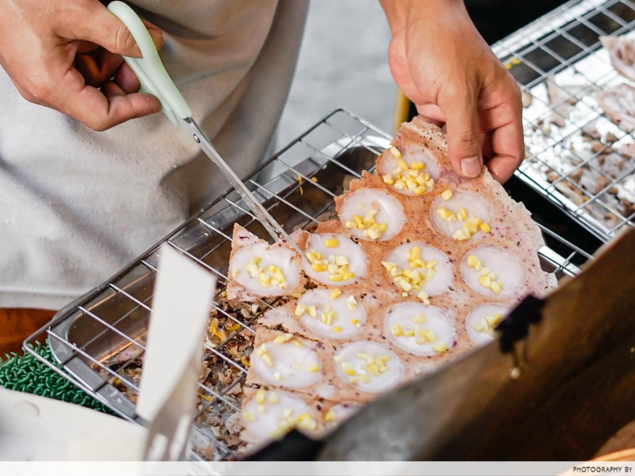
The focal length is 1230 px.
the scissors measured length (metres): 0.231
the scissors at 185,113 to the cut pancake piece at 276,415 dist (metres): 0.229
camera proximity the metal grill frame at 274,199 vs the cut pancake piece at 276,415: cut pancake piece
